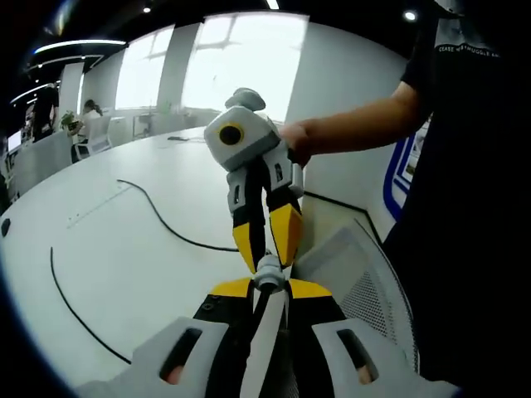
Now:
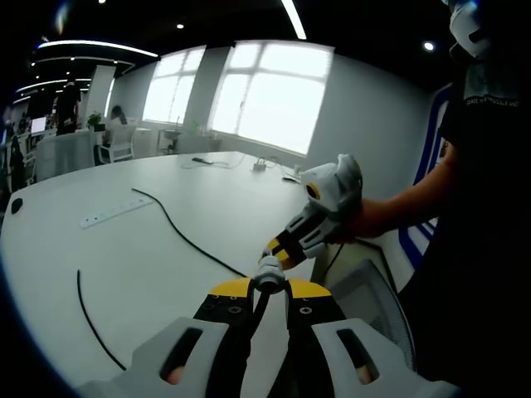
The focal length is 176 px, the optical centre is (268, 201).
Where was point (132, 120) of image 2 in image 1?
[105, 111]
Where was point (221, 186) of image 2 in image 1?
[200, 160]
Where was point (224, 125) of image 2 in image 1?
[198, 101]
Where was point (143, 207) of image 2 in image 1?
[123, 193]
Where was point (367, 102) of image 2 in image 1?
[345, 67]
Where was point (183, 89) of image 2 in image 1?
[154, 72]
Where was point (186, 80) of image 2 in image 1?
[156, 62]
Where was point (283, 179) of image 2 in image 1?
hidden
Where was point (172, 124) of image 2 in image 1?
[145, 108]
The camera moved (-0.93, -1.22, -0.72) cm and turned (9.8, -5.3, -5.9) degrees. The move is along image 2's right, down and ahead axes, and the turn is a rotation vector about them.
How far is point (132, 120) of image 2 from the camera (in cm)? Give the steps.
In image 1: (105, 111)
Lens distortion: too large to triangulate
Depth by eye: about 234.1 cm
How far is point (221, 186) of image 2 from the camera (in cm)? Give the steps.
In image 1: (200, 160)
Lens distortion: too large to triangulate
Depth by eye: about 88.7 cm
